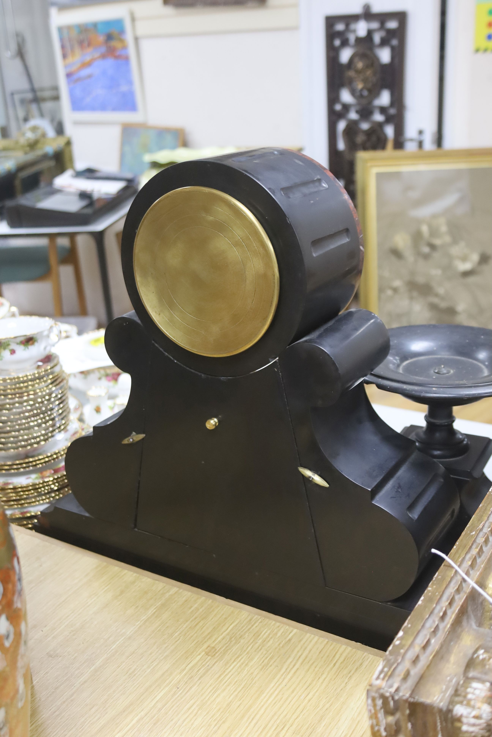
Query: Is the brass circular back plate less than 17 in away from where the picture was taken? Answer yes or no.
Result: no
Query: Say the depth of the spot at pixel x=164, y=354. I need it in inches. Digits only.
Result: 37.0
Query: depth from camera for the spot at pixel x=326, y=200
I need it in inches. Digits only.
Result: 35.3
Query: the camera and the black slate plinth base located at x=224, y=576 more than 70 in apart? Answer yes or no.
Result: no
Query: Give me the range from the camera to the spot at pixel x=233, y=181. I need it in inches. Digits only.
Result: 34.2
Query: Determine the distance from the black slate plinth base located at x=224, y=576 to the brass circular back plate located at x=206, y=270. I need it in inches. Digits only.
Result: 11.0
